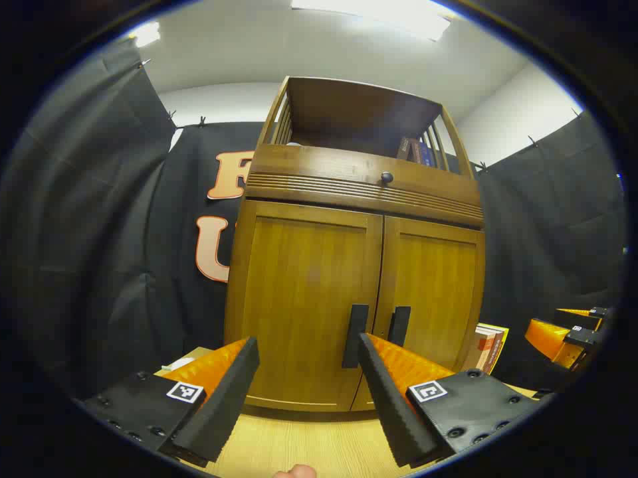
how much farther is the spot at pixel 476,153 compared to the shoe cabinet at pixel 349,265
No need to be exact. 1013 mm
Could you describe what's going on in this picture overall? A brown two-door cabinet stands on a light tabletop, seen through a wide-angle lens with a pair of gripper fingers in the foreground. Dark fabric hangs around the area, with large orange-edged letters on it to the left. Bright ceiling lights shine overhead.
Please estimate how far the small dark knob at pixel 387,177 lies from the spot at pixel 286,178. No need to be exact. 205 mm
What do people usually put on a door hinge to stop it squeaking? Oil or another lubricant
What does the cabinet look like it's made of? It appears to be made of wood with a brown finish.
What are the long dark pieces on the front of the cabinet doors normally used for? Pulling the doors open
